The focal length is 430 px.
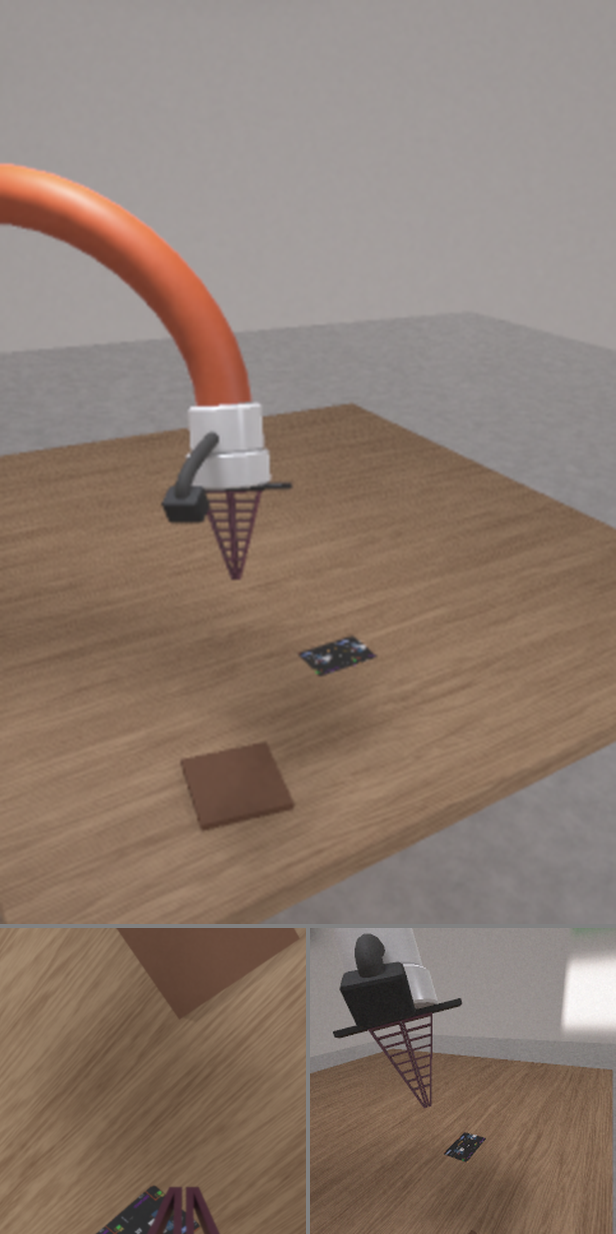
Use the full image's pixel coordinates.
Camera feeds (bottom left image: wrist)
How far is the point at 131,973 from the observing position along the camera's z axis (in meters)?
0.29

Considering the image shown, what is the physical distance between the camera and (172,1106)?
0.32m

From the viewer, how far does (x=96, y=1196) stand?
1.210 feet

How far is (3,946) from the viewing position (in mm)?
311

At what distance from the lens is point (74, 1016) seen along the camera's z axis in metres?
0.32

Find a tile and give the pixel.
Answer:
(197, 933)

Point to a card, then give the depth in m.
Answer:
(136, 1227), 0.370 m

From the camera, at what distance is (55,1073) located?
33.7 centimetres

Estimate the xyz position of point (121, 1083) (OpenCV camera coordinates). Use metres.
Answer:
(-0.023, 0.002, 0.326)

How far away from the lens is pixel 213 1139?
32.3 cm

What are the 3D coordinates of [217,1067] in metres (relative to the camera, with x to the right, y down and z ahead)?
(0.045, -0.010, 0.303)

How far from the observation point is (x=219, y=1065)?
302mm
